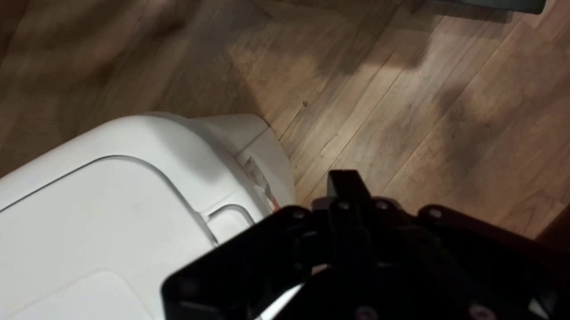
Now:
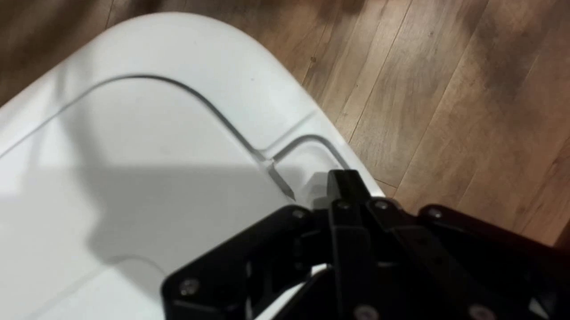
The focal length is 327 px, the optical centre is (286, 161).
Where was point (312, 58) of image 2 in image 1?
[304, 102]
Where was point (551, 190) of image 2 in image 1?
hidden
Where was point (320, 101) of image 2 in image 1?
[303, 141]
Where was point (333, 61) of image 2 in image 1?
[322, 109]
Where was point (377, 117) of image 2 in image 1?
[349, 165]
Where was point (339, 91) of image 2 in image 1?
[322, 135]
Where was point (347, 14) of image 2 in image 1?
[342, 73]
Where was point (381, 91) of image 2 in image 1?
[357, 143]
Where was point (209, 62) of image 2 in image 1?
[197, 183]
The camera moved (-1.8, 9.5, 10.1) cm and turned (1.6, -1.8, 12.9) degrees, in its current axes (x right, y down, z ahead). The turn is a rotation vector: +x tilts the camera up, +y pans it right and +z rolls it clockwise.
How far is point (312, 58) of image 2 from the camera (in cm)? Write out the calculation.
Match in image 1: (304, 102)
Lens distortion: small
Without the rotation = (304, 102) rotated by (-1.6, 1.8, -12.9) degrees = (302, 108)
Shift in y = 108 - 58 = 50 px
Pixels from centre = 108 - 161 = -53 px
Depth = (focal length * move down - pixels from centre * move ahead) / shift = (327 * 9.5 - (-53) * 10.1) / 50 = (3106.5 - (-535.3)) / 50 = 3641.8 / 50 = 72.8 cm
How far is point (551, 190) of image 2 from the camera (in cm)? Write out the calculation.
Match in image 1: hidden, so can't triangulate
Depth by eye ≈ 77.1 cm
